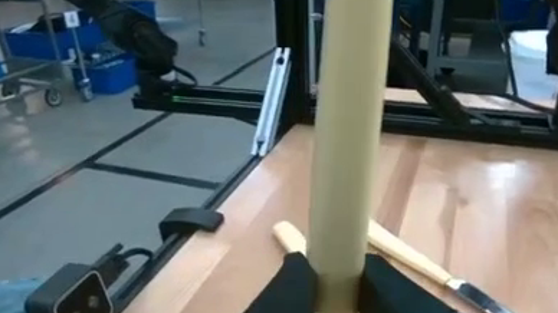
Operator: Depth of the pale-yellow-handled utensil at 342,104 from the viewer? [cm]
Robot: 8.5
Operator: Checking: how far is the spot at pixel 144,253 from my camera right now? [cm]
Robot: 39.7
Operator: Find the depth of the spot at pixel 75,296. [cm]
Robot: 30.1
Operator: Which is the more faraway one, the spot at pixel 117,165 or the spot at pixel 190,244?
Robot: spot at pixel 117,165
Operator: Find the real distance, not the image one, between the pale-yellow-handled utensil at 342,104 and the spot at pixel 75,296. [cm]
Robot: 28.0
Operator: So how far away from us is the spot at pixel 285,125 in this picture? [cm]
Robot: 64.7
